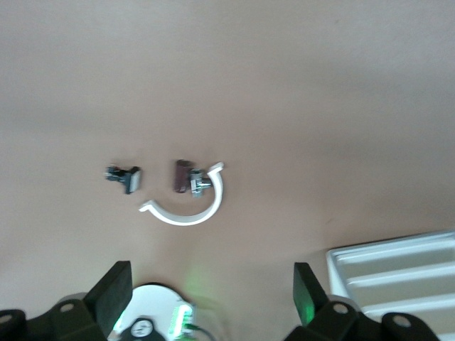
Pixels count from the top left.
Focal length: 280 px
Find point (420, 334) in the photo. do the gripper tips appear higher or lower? Higher.
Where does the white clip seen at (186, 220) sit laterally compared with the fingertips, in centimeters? Left by 8 centimeters.
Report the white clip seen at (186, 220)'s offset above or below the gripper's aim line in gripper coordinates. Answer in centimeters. Down by 8 centimeters.
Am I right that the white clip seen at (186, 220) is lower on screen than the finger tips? No.
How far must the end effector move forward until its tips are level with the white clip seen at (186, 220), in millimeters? 425 millimeters.
